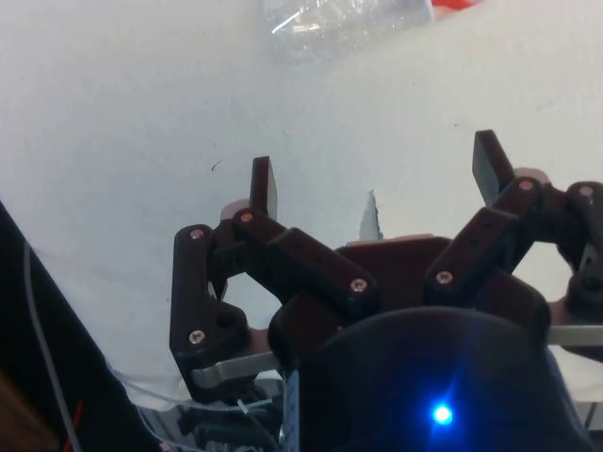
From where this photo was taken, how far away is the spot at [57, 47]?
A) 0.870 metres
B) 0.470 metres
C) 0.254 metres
B) 0.470 metres
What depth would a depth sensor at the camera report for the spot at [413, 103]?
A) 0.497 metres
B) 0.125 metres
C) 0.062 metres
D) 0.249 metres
A) 0.497 metres
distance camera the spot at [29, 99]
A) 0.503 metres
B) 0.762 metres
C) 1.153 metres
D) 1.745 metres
A) 0.503 metres
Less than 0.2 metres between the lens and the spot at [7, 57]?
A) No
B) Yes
A) No
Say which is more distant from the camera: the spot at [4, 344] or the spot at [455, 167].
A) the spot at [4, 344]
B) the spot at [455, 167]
A) the spot at [4, 344]
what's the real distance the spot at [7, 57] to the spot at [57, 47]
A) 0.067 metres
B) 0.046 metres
B) 0.046 metres
